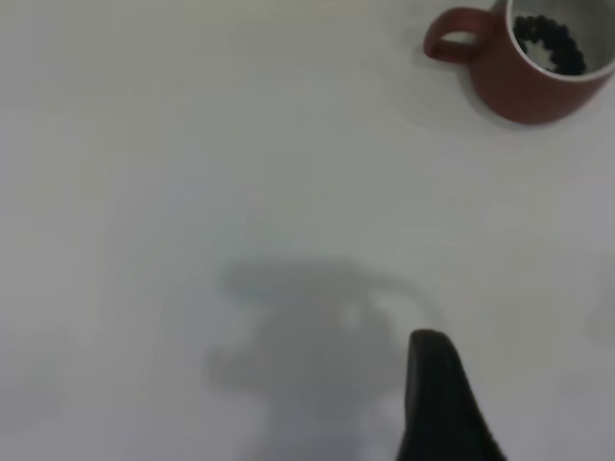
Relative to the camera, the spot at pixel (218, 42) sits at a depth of 466 millimetres.
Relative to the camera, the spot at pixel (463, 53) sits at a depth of 438 millimetres.
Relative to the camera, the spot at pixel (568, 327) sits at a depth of 433 millimetres.
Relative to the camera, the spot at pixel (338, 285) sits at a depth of 441 millimetres.
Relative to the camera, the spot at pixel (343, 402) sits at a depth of 432 millimetres.
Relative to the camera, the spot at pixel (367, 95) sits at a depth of 457 millimetres.
